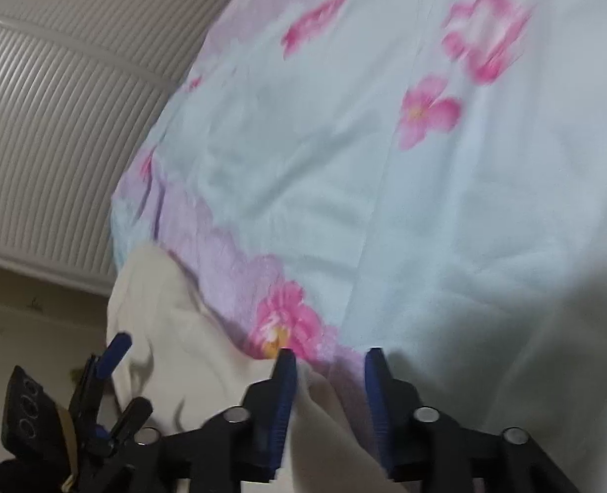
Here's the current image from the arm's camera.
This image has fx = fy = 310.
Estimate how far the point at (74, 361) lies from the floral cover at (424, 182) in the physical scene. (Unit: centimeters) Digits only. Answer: 256.1
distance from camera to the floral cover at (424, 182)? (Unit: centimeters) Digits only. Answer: 13.1
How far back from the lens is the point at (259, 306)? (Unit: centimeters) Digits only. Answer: 21.6
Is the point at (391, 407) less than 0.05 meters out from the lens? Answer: No.
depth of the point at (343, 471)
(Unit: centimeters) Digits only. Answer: 10.2
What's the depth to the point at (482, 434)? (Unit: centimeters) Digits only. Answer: 6.4
